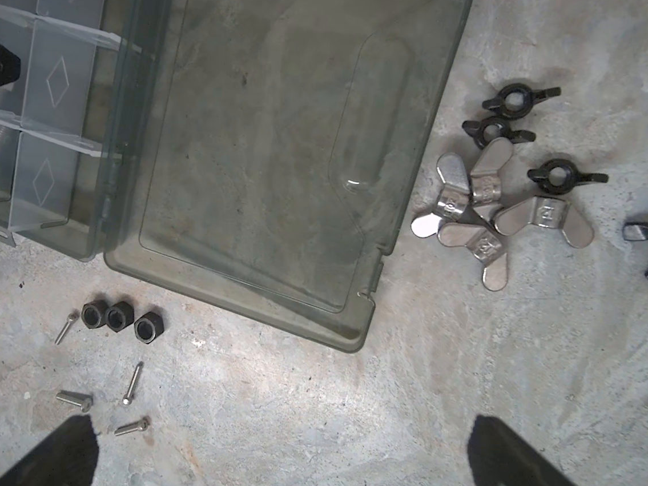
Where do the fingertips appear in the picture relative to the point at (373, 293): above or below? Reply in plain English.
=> In the picture, the fingertips are below the point at (373, 293).
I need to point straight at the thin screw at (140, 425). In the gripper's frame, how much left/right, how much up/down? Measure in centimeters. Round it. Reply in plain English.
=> The sideways and vertical offset from the gripper's axis to the thin screw at (140, 425) is 12 cm to the left and 22 cm down.
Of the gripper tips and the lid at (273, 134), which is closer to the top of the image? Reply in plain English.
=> The lid at (273, 134) is closer to the top edge than the gripper tips.
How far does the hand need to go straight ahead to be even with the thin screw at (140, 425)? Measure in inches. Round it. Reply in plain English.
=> Along the tool axis, the thin screw at (140, 425) sits beyond the tool tip by 6 in.
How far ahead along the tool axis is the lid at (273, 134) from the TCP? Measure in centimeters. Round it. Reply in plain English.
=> Projected onto the approach axis, the distance from the fingertips to the lid at (273, 134) comes to 22 cm.
